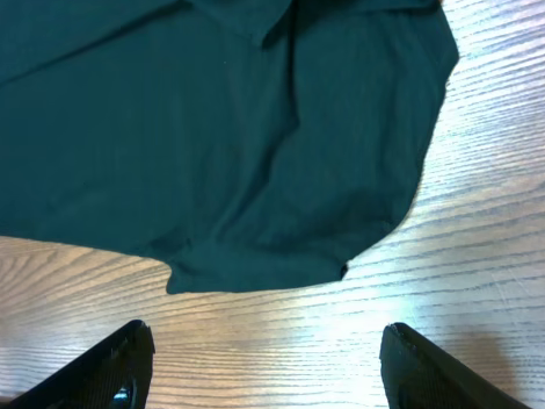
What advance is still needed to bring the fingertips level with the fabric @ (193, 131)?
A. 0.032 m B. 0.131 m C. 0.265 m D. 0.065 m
C.

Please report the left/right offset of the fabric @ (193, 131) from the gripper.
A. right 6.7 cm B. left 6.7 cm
B.

